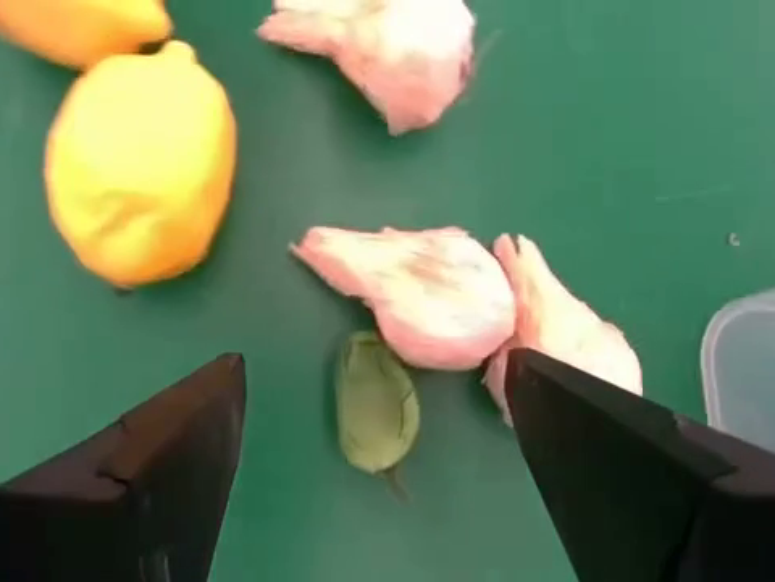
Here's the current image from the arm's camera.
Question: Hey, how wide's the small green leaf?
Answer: 1.1 inches.

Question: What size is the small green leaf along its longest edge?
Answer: 1.7 inches.

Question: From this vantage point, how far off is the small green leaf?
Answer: 6.7 inches.

